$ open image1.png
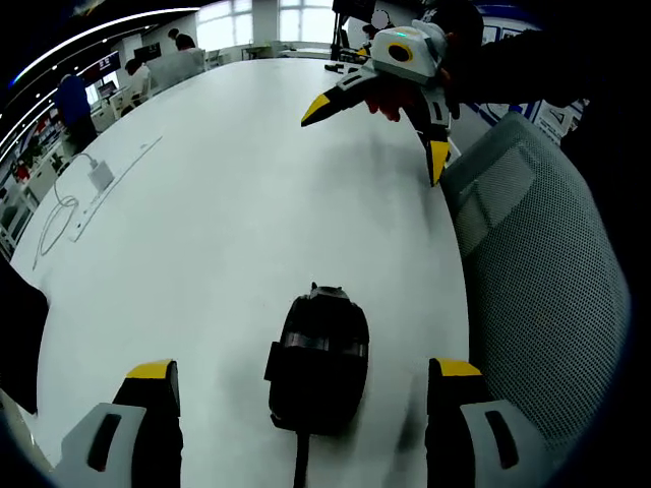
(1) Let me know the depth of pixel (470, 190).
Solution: 27.0 centimetres
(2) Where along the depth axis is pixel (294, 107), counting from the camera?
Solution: 41.5 centimetres
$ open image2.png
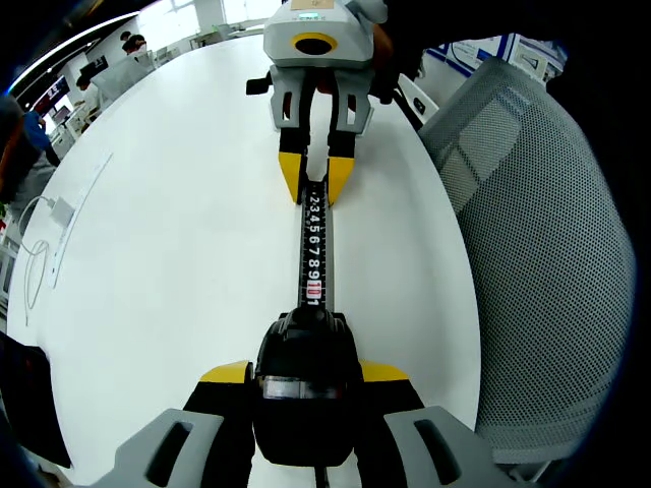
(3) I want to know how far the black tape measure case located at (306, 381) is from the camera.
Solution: 7.6 centimetres
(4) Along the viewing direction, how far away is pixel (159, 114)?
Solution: 32.8 centimetres
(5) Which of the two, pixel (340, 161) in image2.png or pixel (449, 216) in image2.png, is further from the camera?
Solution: pixel (449, 216) in image2.png
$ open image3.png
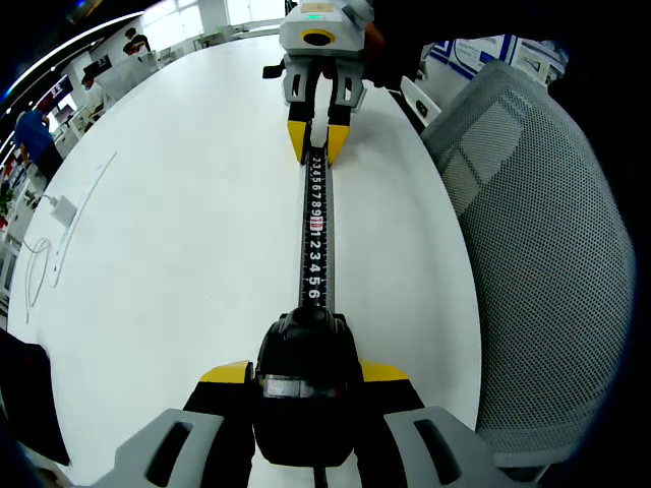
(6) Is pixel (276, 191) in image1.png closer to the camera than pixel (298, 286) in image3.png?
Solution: no
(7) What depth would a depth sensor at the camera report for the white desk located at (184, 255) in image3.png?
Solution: 18.1 centimetres
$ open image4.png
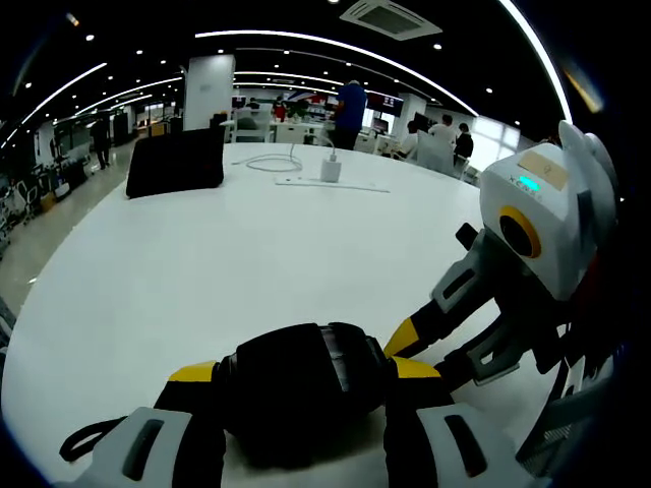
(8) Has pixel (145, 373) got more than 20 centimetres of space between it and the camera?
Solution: no
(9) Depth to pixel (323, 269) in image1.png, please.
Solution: 20.3 centimetres
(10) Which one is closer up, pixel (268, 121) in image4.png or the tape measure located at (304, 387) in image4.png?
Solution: the tape measure located at (304, 387) in image4.png
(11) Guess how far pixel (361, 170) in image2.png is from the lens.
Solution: 22.1 centimetres
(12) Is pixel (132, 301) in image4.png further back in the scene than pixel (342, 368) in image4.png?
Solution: yes
